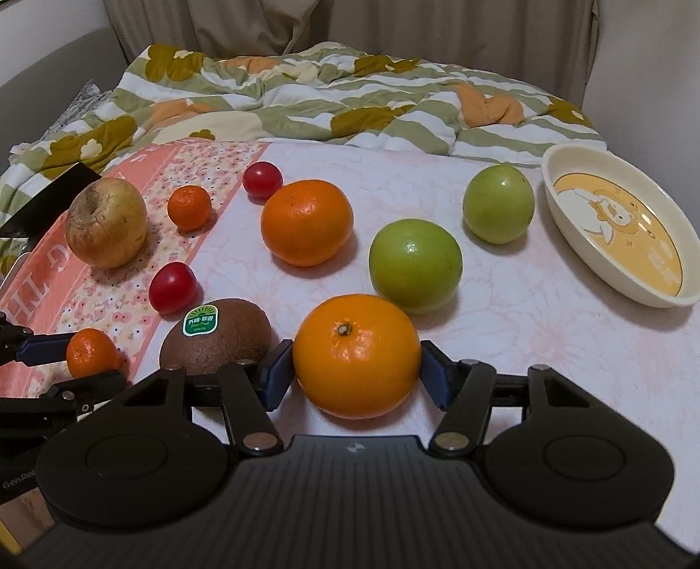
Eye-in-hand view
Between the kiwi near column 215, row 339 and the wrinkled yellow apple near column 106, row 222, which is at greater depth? wrinkled yellow apple
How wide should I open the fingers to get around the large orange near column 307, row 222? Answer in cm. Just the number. 5.7
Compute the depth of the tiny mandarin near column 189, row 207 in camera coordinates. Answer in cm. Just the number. 22.0
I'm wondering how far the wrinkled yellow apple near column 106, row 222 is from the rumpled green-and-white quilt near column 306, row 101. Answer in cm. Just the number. 69.0
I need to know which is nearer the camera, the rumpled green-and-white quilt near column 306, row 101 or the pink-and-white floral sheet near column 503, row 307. pink-and-white floral sheet
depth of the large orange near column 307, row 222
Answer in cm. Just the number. 18.5
